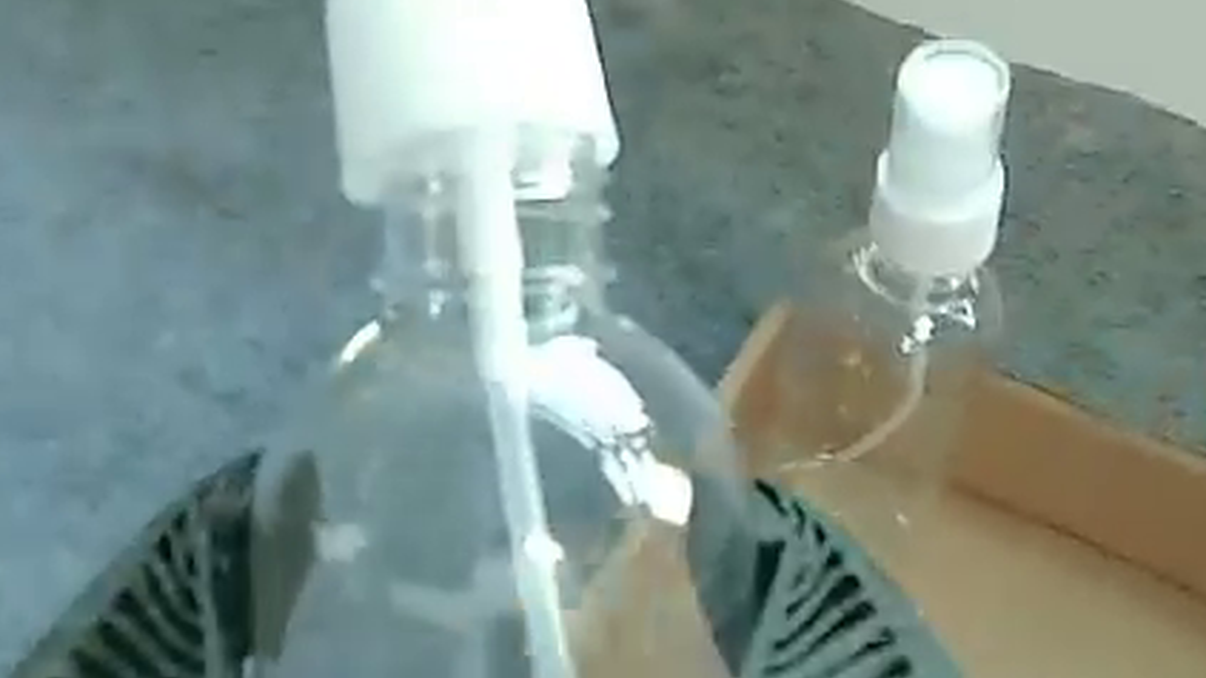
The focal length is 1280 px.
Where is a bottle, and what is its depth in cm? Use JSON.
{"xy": [896, 317], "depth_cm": 24.3}
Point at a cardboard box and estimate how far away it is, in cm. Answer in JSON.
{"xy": [1201, 650], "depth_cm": 29.4}
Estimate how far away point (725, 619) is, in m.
0.101
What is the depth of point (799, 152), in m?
0.408
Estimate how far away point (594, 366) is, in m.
0.098
